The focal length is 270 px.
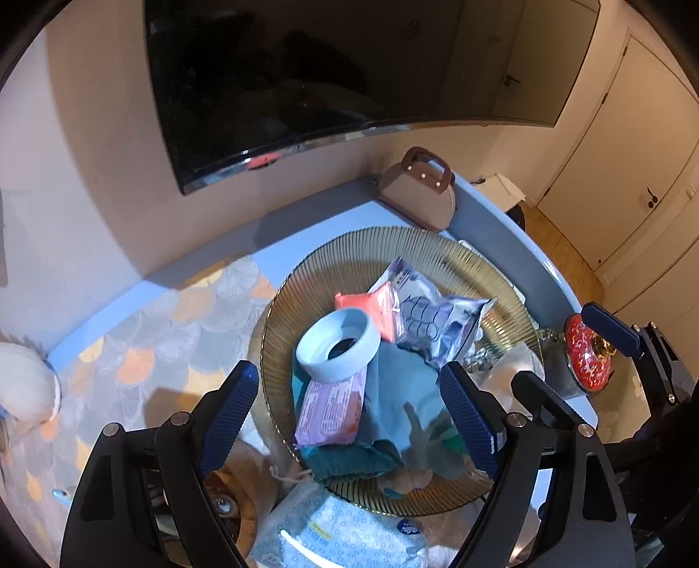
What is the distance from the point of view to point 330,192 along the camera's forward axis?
15.08 inches

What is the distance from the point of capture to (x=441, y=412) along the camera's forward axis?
191 millimetres

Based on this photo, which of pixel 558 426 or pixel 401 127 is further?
pixel 401 127

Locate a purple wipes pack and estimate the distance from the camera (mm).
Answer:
(331,406), 167 mm

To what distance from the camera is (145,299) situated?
25.6 centimetres

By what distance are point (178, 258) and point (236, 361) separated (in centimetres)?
16.1

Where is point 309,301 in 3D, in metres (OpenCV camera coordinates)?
(-0.034, 0.010, 0.245)

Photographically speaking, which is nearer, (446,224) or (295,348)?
(295,348)

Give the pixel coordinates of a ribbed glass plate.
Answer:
(480, 271)

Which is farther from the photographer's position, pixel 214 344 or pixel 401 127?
pixel 214 344

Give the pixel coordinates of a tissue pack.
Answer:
(341, 533)

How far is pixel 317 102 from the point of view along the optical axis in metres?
0.15

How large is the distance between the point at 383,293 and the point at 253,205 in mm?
206

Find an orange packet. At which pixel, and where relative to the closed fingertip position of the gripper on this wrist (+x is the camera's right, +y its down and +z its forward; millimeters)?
(371,306), offset (22, -22, 99)

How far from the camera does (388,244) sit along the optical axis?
280 mm

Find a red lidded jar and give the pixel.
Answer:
[587,354]

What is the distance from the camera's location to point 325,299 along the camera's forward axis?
260 millimetres

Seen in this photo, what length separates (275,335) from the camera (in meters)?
0.20

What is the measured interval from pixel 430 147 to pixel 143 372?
581 millimetres

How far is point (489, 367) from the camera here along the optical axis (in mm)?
242

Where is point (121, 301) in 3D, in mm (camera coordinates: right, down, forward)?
(-283, 13, 250)

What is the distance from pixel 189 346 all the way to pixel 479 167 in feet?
2.81

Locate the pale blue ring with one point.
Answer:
(337, 343)
